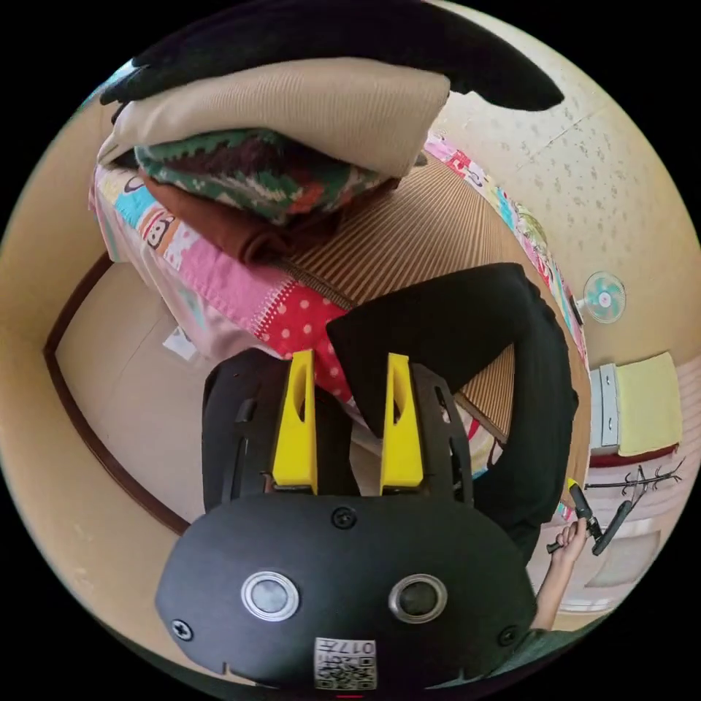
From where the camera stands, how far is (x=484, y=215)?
1.713 ft

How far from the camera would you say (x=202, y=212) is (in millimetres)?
162

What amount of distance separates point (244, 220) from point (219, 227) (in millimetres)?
31

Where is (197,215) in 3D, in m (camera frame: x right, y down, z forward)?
(-0.183, -0.165, 0.163)

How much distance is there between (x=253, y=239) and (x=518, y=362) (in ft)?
1.568

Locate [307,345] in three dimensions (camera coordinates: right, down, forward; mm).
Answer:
(-50, -13, 213)

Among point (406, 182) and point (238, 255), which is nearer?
point (238, 255)

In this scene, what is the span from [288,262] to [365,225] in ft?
0.456

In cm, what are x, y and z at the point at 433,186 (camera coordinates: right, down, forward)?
(21.0, -45.2, 41.1)

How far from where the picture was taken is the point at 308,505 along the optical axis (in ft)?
0.160

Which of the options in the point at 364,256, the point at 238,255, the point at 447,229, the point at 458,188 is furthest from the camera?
the point at 458,188

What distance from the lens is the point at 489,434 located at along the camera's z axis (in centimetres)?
29.1

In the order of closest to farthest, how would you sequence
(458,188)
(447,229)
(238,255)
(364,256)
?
1. (238,255)
2. (364,256)
3. (447,229)
4. (458,188)

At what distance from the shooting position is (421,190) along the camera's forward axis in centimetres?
37.4

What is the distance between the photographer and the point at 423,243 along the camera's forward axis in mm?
305

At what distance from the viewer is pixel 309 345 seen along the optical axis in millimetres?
213

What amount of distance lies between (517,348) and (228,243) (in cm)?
51.0

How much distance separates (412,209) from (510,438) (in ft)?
1.498

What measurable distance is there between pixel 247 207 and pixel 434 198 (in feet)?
1.436

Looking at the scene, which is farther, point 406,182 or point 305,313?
point 406,182

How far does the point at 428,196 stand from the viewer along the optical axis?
1.230ft

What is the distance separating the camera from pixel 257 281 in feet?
0.660

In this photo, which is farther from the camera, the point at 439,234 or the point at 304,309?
the point at 439,234
